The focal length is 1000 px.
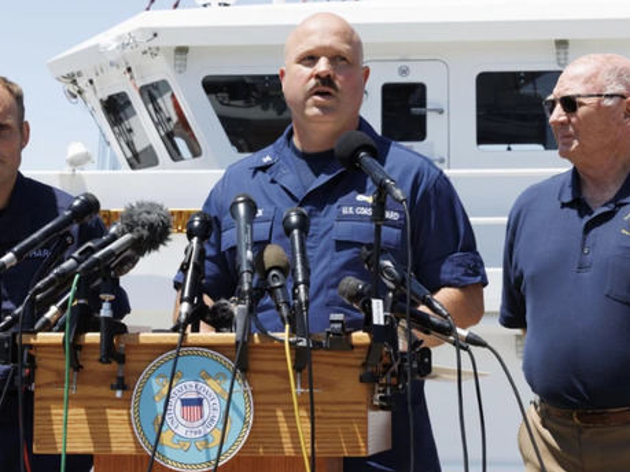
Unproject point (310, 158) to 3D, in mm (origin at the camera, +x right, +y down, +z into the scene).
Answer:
(-12, -233, 2995)

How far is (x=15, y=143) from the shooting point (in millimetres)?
3076

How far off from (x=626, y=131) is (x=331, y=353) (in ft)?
4.45

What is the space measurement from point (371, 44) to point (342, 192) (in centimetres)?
379

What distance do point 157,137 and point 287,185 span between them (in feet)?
12.9

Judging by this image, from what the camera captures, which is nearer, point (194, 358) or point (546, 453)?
point (194, 358)

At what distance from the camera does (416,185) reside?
9.40 feet

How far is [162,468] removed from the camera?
2.21 m

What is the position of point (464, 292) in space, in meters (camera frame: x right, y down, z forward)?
(0.41, 0.16, 2.77)

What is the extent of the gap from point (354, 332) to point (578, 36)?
4.66 m

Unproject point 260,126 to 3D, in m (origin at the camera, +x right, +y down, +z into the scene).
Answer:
(-0.35, -0.70, 6.44)

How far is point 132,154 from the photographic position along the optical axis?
6.99 meters

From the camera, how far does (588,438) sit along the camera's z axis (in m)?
2.93

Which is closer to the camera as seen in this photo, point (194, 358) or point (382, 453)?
point (194, 358)

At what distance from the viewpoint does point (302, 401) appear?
7.09 ft

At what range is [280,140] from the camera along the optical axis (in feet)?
10.2

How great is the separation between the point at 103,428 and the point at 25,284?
95cm

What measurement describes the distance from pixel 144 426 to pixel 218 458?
20 centimetres

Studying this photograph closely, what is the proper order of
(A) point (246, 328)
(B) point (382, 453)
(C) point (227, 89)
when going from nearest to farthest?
(A) point (246, 328)
(B) point (382, 453)
(C) point (227, 89)

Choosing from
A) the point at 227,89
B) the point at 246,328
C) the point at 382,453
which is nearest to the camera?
the point at 246,328

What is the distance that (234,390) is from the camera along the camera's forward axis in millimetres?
2155

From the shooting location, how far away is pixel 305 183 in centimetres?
294

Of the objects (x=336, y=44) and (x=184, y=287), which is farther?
(x=336, y=44)
